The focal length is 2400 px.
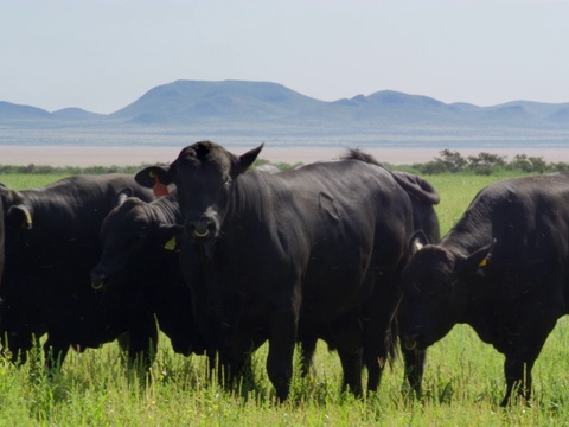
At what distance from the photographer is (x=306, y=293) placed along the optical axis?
18437mm

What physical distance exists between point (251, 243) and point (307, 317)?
1.64 meters

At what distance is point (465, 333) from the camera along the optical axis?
2631 cm

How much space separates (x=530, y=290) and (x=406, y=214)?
240 centimetres

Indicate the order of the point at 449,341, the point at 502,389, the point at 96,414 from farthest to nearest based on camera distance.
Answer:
the point at 449,341 → the point at 502,389 → the point at 96,414

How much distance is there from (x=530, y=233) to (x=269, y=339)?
106 inches

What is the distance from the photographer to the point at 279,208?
17.9m

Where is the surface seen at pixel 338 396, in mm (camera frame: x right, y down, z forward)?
(417, 1417, 18547)

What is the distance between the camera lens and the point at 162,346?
22626mm

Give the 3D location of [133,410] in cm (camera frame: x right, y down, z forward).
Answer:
(-95, 124, 1508)

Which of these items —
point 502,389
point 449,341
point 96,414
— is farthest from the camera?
point 449,341

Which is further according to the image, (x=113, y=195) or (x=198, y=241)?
(x=113, y=195)

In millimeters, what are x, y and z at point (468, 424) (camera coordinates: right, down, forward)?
(1175, 1341, 15281)

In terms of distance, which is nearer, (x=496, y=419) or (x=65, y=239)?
(x=496, y=419)

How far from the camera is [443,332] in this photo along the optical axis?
716 inches

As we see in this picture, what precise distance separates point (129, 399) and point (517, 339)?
4.08 m

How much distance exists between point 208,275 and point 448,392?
2.44m

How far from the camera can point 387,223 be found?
20265 mm

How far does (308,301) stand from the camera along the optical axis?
18578mm

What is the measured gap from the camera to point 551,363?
21.7m

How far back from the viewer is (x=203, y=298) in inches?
695

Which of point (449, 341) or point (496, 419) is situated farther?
point (449, 341)

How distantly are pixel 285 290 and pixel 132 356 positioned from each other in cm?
351
